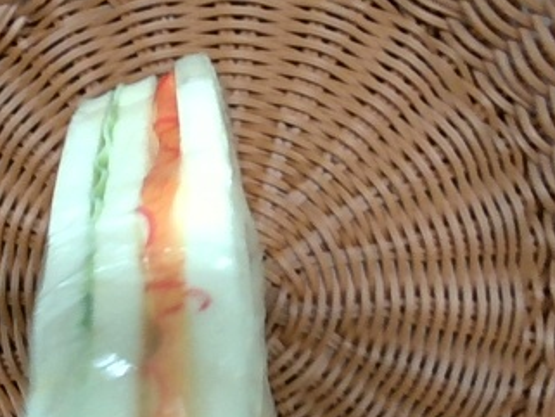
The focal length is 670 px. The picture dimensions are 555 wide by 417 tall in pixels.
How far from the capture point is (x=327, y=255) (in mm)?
230

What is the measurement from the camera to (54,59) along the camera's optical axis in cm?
22.5

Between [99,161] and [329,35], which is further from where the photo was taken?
[329,35]

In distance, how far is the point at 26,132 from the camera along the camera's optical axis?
224 millimetres

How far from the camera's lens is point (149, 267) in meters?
0.154

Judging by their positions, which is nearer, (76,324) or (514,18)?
(76,324)

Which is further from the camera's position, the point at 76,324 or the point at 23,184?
the point at 23,184

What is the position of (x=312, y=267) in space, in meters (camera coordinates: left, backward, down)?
(-0.011, -0.230, 0.020)

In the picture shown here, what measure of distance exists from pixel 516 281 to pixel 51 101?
0.168 meters

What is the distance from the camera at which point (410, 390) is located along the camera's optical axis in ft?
0.763

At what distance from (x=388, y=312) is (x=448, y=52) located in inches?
3.43

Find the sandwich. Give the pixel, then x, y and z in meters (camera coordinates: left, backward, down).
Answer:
(144, 357), at (0.030, -0.147, 0.033)

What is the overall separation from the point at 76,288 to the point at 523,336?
0.155 metres

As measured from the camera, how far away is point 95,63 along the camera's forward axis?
225 mm

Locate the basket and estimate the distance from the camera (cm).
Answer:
[460, 199], 23.2 cm

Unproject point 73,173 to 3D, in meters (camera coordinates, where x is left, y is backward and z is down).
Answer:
(0.052, -0.169, -0.009)

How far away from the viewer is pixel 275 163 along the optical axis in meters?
0.227

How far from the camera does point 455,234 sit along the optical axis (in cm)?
23.0

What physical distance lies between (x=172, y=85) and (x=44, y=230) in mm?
77
